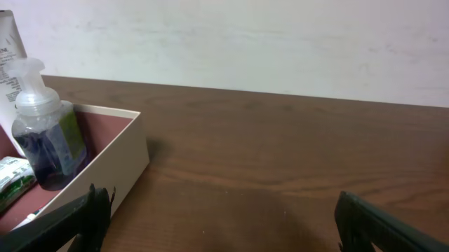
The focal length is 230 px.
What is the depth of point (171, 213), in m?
0.285
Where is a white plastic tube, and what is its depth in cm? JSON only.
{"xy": [11, 39], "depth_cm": 27.4}
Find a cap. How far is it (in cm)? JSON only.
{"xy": [38, 101], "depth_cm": 26.0}
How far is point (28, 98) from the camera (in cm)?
25.7
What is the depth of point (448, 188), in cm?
33.7
